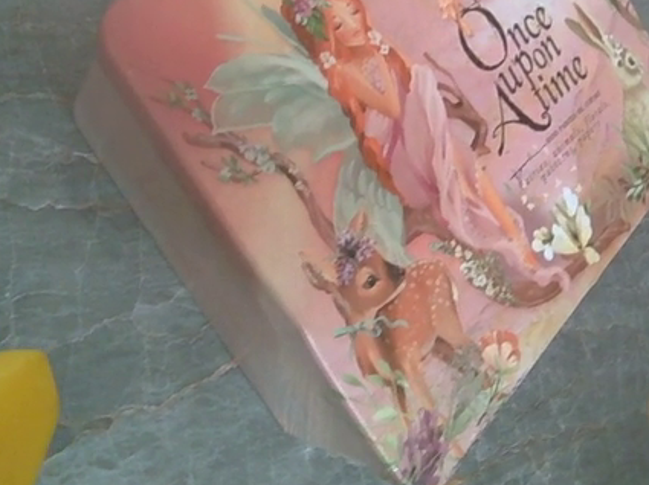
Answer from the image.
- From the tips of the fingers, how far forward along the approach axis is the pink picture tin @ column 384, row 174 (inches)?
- About 4.3 inches.
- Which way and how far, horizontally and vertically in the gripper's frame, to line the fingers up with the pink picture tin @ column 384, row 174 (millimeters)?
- You'd move 10 millimeters right and 20 millimeters down.
